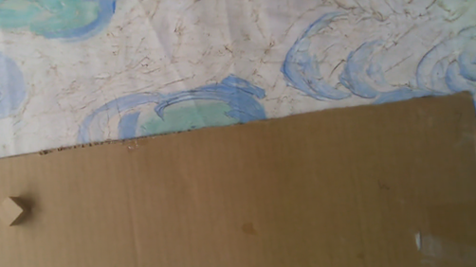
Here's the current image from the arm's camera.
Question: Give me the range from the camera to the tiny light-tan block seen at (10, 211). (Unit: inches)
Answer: The tiny light-tan block seen at (10, 211) sits about 15.7in away.

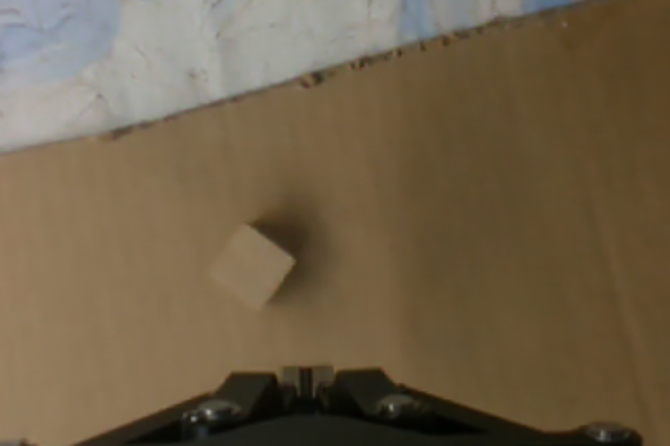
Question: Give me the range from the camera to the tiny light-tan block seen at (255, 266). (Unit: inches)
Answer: The tiny light-tan block seen at (255, 266) sits about 11.6in away.

